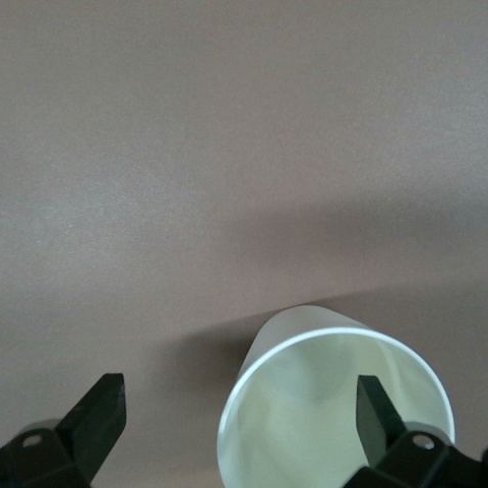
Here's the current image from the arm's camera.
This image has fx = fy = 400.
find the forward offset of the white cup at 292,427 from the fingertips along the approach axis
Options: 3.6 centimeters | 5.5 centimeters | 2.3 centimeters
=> 2.3 centimeters
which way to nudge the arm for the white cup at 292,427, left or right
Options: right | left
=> right
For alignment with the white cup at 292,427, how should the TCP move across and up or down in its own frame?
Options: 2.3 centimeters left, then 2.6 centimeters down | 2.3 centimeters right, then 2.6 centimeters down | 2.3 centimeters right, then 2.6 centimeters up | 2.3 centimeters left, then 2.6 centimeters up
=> 2.3 centimeters right, then 2.6 centimeters down
